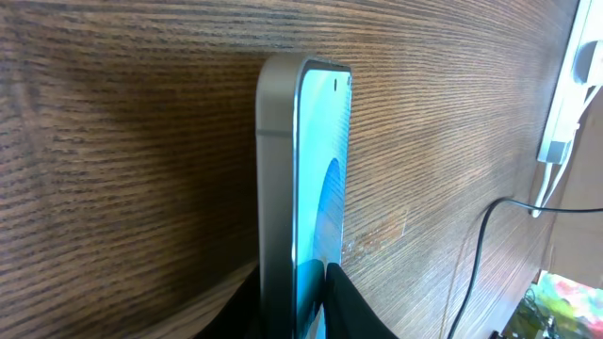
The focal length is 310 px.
So how far away from us is the phone at <304, 83> in this picture in inches? Round it.
=> 2 inches
